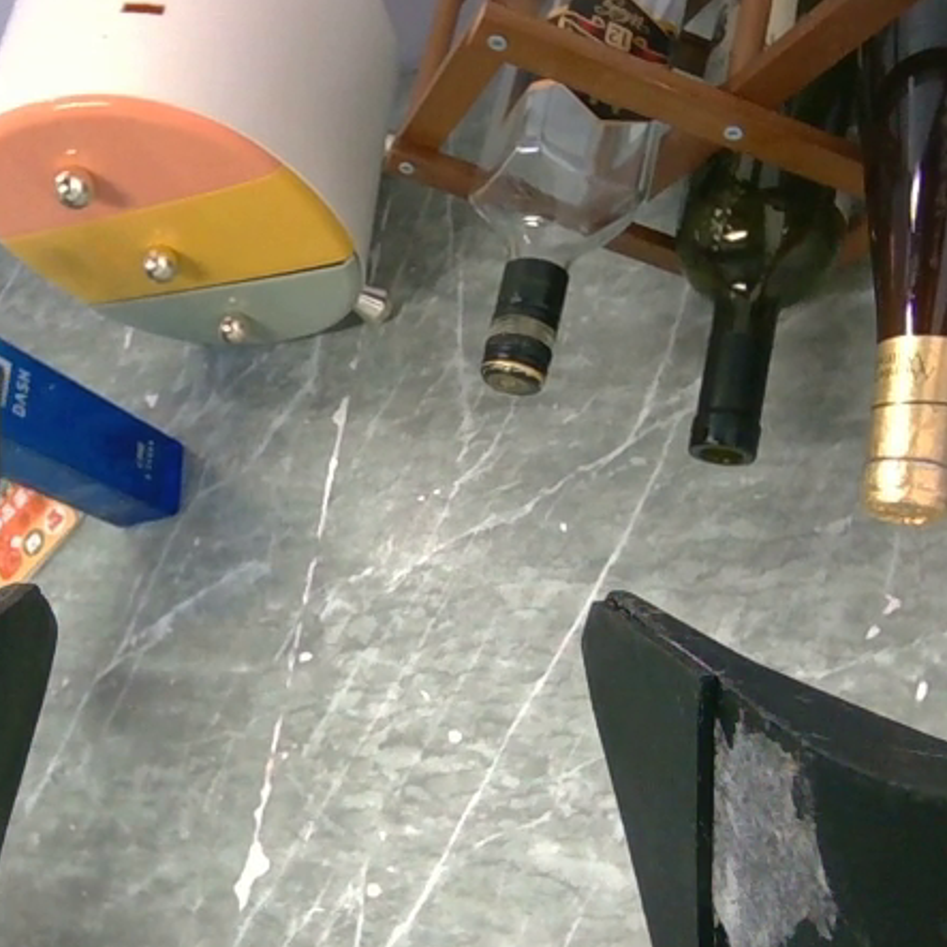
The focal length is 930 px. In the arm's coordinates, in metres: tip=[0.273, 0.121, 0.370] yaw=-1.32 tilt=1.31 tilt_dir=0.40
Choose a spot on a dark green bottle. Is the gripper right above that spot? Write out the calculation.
Dark green bottle: at (759, 231)
Spot straight below the gripper: (708, 799)
Error right in the picture ≈ 0.072 m
Error up in the picture ≈ 0.232 m
Picture right, in the arm's axes = (cos(yaw), sin(yaw)) = (cos(-1.32), sin(-1.32)) = (0.248, -0.969)
Picture up, in the arm's axes = (-sin(yaw), cos(yaw)) = (0.969, 0.248)
Move = error right * picture right + error up * picture up = 0.072 * (0.248, -0.969) + 0.232 * (0.969, 0.248) = (0.243, -0.012) m
Goal = tip + move = (0.273, 0.121) + (0.243, -0.012) = (0.516, 0.109) m
Length of the move = sqrt(0.243^2 + (-0.012)^2) = 0.243 m
Lined up (within 0.02 m)? 0.243 >= 0.02, so no
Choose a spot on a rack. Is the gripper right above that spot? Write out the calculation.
Rack: at (766, 84)
Spot straight below the gripper: (708, 799)
Error right in the picture ≈ 0.086 m
Error up in the picture ≈ 0.247 m
Picture right, in the arm's axes = (cos(yaw), sin(yaw)) = (cos(-1.32), sin(-1.32)) = (0.248, -0.969)
Picture up, in the arm's axes = (-sin(yaw), cos(yaw)) = (0.969, 0.248)
Move = error right * picture right + error up * picture up = 0.086 * (0.248, -0.969) + 0.247 * (0.969, 0.248) = (0.261, -0.022) m
Goal = tip + move = (0.273, 0.121) + (0.261, -0.022) = (0.534, 0.099) m
Length of the move = sqrt(0.261^2 + (-0.022)^2) = 0.262 m
Lined up (within 0.02 m)? 0.262 >= 0.02, so no
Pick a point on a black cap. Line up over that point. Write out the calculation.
Black cap: at (533, 285)
Spot straight below the gripper: (708, 799)
Error right in the picture ≈ -0.018 m
Error up in the picture ≈ 0.197 m
Picture right, in the arm's axes = (cos(yaw), sin(yaw)) = (cos(-1.32), sin(-1.32)) = (0.248, -0.969)
Picture up, in the arm's axes = (-sin(yaw), cos(yaw)) = (0.969, 0.248)
Move = error right * picture right + error up * picture up = -0.018 * (0.248, -0.969) + 0.197 * (0.969, 0.248) = (0.186, 0.066) m
Goal = tip + move = (0.273, 0.121) + (0.186, 0.066) = (0.459, 0.187) m
Length of the move = sqrt(0.186^2 + 0.066^2) = 0.197 m
Lined up to begin with (within 0.02 m)? 0.197 >= 0.02, so no
